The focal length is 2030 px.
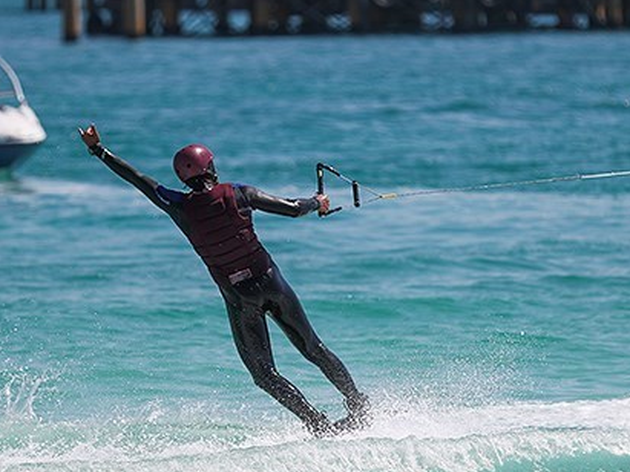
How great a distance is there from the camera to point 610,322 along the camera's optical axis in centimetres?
1559

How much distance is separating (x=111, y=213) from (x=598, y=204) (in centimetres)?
564

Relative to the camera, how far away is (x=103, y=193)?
2620 centimetres

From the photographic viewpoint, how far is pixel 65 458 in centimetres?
1066

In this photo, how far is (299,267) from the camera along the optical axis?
1909 cm

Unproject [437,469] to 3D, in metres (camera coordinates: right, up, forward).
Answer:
(0.62, -1.18, 10.23)

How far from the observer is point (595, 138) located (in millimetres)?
33085

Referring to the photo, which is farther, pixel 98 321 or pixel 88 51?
pixel 88 51

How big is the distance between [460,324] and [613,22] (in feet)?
178

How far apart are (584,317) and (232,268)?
20.1 feet

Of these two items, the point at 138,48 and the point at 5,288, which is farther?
the point at 138,48

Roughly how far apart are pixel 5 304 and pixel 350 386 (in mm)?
7119

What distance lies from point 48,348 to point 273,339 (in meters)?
1.82

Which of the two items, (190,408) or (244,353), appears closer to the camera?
(244,353)

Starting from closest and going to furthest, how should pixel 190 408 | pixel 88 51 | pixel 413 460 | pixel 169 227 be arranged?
pixel 413 460
pixel 190 408
pixel 169 227
pixel 88 51

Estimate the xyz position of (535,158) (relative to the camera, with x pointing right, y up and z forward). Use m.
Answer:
(3.23, 1.13, 29.87)

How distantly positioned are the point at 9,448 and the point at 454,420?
2482 millimetres

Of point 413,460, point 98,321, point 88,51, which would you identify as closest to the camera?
point 413,460

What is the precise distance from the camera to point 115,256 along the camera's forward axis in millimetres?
20085

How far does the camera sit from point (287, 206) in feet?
33.0

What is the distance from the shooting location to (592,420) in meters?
11.4

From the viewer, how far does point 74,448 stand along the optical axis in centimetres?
1095

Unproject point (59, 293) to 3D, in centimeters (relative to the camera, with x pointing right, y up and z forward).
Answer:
(-224, -50, 1773)
